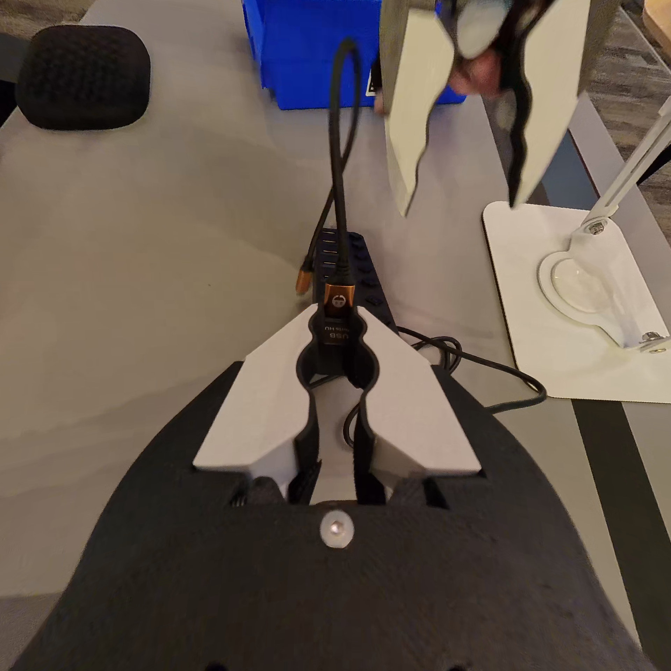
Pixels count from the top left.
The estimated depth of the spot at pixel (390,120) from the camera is 15.9cm.
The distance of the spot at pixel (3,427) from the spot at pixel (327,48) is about 45.3cm.
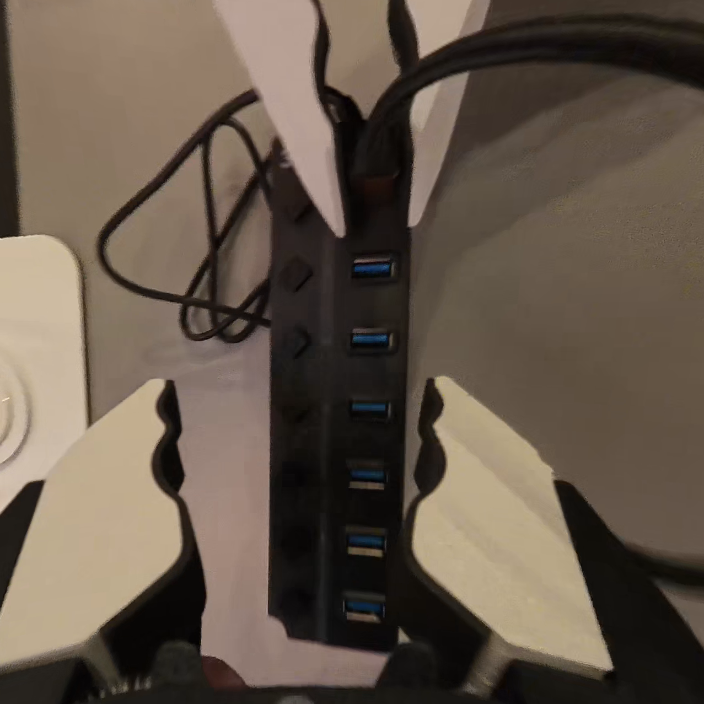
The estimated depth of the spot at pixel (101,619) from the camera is 5.4cm.
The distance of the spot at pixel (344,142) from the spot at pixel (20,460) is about 29.2cm.
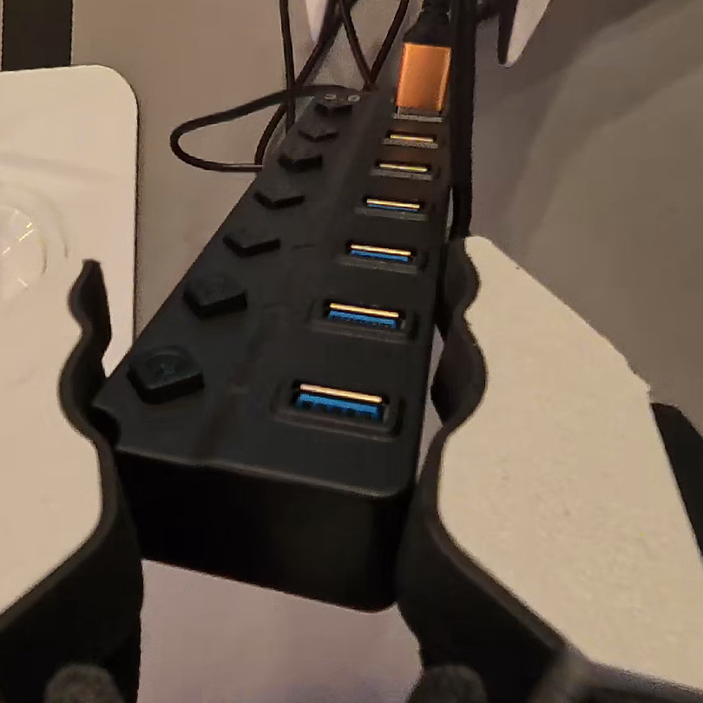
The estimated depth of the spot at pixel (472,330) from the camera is 10.4cm.
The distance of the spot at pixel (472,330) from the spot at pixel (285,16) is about 32.5cm.
